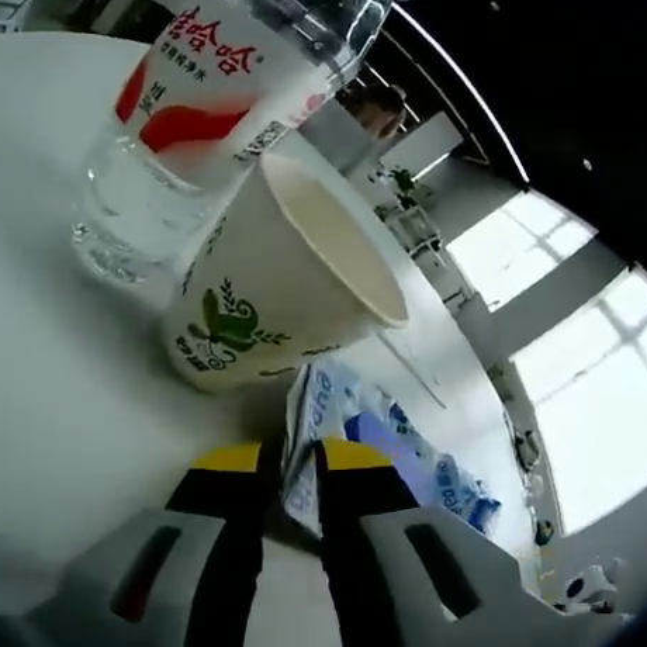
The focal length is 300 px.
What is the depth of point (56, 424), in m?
0.067
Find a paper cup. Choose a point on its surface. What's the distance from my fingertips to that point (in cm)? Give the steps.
Where the fingertips would meet: pixel (287, 423), depth ≈ 12.4 cm
Paper cup: pixel (289, 283), depth ≈ 7.4 cm
Ahead = object depth - fingertip depth = 7.4 - 12.4 = -5.0 cm
Right of the fingertips ≈ 0.2 cm
Down from the fingertips ≈ -5.7 cm
Straight-line distance = √(ahead² + right² + down²) = √((-5.0)² + 0.2² + (-5.7)²) = 7.6 cm
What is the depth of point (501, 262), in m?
3.024
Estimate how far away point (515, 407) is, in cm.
187.8
